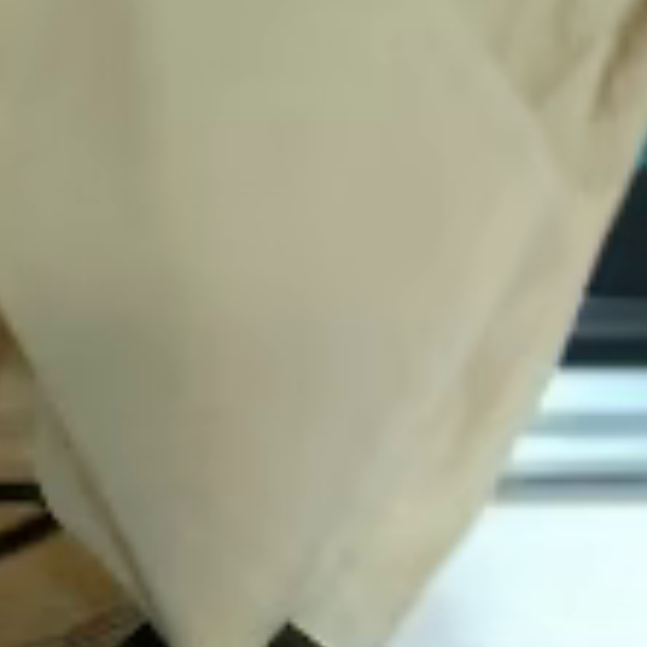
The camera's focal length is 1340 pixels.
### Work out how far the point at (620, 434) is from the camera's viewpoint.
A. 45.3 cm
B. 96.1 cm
A

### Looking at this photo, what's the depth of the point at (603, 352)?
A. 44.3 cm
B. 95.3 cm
A

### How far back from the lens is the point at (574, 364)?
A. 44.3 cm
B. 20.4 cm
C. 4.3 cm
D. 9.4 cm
A

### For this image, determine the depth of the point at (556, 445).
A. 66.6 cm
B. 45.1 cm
B

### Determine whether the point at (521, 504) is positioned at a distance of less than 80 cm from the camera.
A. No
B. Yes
B

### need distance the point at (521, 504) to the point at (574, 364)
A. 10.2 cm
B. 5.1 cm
B

